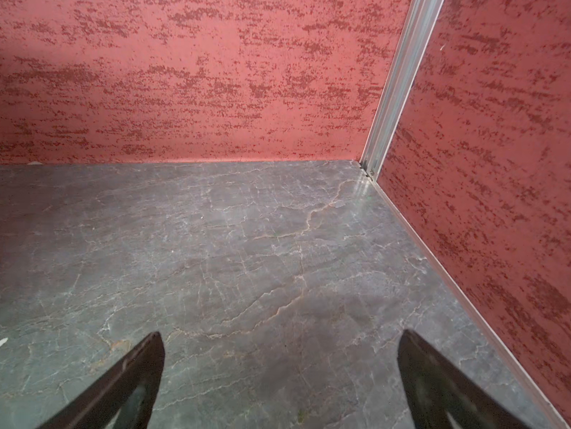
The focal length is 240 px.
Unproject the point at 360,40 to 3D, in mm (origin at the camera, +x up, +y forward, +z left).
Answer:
(265, 390, -122)

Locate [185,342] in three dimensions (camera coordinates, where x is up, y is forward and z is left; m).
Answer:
(-0.108, 0.217, 0.091)

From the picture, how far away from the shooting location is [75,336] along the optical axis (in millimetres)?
209

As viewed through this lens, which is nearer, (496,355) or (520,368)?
(496,355)

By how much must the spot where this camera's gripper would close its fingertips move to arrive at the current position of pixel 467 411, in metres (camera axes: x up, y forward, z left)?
(0.003, -0.033, -0.049)

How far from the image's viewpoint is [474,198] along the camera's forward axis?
1.078 ft

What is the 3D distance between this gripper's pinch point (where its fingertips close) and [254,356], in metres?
0.141

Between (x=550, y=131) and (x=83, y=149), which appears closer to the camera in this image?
(x=550, y=131)

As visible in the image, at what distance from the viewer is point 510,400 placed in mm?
216

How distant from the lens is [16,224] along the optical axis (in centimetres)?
28.7

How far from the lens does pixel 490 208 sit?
0.310m

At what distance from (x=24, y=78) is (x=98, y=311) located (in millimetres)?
347

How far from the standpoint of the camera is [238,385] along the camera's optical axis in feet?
0.655

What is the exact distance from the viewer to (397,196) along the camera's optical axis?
1.568 feet

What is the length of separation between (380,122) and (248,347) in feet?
1.415

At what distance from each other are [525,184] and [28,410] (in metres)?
0.490

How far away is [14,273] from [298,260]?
30.5 cm

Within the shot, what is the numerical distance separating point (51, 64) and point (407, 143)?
0.572 metres

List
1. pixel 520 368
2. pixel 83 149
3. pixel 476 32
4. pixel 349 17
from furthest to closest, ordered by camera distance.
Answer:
pixel 83 149
pixel 349 17
pixel 476 32
pixel 520 368

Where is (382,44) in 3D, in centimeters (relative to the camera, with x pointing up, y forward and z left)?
(26.7, 40.2, -16.2)

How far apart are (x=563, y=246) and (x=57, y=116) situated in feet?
2.192

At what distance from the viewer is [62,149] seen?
400mm

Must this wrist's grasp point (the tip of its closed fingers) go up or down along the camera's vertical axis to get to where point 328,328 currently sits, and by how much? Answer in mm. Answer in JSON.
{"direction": "down", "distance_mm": 57}

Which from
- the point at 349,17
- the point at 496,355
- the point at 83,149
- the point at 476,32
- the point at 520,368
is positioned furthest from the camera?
the point at 83,149

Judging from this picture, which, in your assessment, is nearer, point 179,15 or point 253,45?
point 179,15

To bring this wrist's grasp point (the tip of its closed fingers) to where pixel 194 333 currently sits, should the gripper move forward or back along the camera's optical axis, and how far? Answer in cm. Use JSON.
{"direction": "forward", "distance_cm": 12.8}

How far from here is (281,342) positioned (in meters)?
0.228
